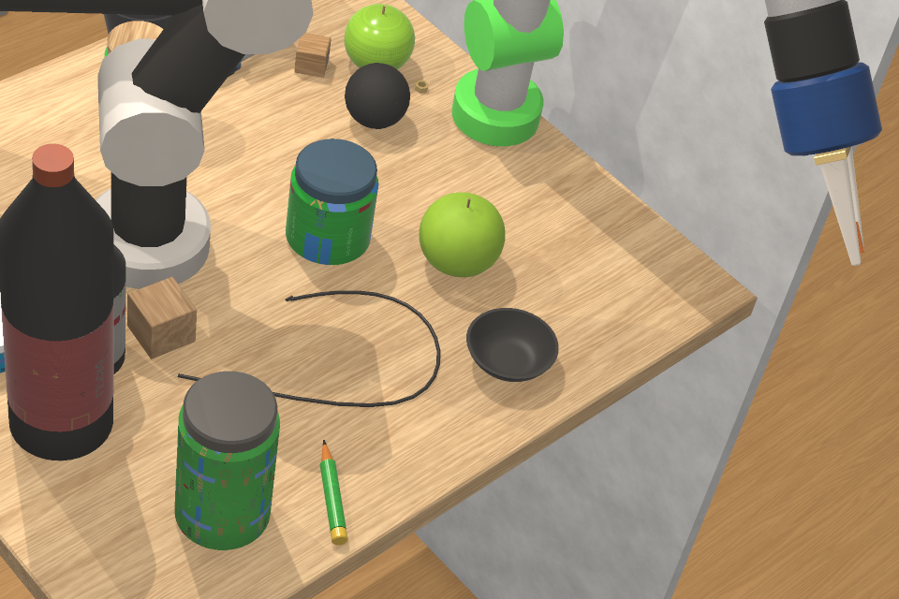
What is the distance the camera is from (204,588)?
1475mm

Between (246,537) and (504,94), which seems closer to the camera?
(246,537)

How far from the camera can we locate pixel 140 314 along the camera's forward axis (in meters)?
1.60

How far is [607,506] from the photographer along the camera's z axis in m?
2.21

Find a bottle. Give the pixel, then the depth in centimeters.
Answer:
[57,312], 140.1 centimeters

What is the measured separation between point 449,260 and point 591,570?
2.410 ft

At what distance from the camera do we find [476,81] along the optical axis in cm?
187.2

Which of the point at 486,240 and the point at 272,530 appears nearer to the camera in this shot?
the point at 272,530

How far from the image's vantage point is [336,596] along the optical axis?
2.54m

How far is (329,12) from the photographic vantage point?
1.99m

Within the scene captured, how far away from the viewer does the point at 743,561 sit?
8.771 feet

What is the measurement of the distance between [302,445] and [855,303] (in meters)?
1.69

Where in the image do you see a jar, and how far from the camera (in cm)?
(331, 201), 166.7 cm

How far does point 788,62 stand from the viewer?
1.31 metres

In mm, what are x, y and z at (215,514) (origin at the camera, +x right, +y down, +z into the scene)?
(-187, 172, 1457)

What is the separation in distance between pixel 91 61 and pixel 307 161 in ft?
1.08

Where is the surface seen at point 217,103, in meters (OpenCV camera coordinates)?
(-0.237, -0.200, 1.863)

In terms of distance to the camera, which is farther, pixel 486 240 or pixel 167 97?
pixel 486 240

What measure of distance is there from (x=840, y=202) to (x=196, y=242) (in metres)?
0.63
